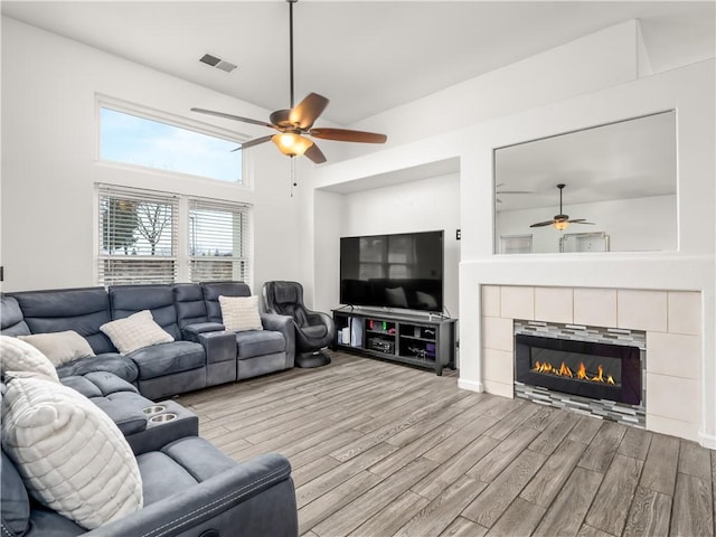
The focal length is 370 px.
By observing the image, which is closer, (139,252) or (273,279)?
(139,252)

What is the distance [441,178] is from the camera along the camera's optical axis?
4.70 m

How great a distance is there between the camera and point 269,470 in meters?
1.16

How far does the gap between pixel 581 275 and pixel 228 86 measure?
14.3 ft

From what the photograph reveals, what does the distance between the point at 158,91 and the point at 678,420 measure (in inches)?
222

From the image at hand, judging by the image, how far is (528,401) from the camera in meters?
3.35

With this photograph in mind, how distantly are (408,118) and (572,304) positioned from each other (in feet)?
10.5

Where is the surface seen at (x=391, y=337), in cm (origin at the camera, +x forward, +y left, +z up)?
(484, -43, -89)

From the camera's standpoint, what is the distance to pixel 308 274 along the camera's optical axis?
5445mm

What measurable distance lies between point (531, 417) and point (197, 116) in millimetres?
4754

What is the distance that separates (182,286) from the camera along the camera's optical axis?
13.8 feet

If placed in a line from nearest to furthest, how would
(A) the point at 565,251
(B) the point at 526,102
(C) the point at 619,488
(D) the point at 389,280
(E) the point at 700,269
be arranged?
(C) the point at 619,488 < (E) the point at 700,269 < (A) the point at 565,251 < (B) the point at 526,102 < (D) the point at 389,280

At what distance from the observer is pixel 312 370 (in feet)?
14.2

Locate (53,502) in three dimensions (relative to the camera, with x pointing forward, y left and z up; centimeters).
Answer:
(96, 78, -60)

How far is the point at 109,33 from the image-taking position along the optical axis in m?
3.51

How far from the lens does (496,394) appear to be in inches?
140

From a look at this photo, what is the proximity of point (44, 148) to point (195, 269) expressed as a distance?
1.82 meters

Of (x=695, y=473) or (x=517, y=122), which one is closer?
(x=695, y=473)

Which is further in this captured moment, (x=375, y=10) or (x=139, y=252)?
(x=139, y=252)

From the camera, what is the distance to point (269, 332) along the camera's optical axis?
4.18 metres

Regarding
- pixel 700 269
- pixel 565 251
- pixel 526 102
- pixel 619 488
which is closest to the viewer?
pixel 619 488

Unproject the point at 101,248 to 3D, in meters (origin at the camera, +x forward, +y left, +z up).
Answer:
(3.85, 2.64, 0.20)

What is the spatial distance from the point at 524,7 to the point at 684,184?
6.29 ft
